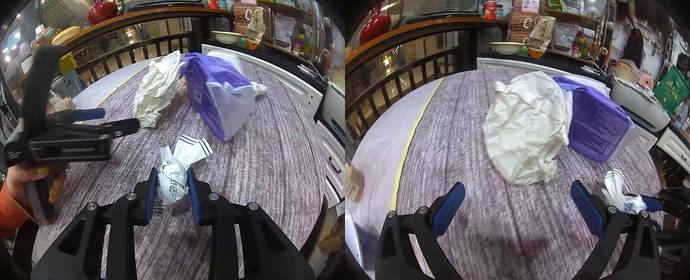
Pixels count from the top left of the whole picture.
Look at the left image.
The counter at (269, 164) is at a depth of 14.2 cm.
The point at (155, 44) is at a depth of 111.7 cm.
The point at (196, 89) is at a depth of 20.0 cm.
The point at (163, 172) is at a depth of 10.4 cm.
The point at (277, 143) is at a depth of 15.9 cm.
The point at (137, 204) is at a depth of 7.2 cm.
The z-distance from the camera to the point at (203, 60) is 14.4 cm.
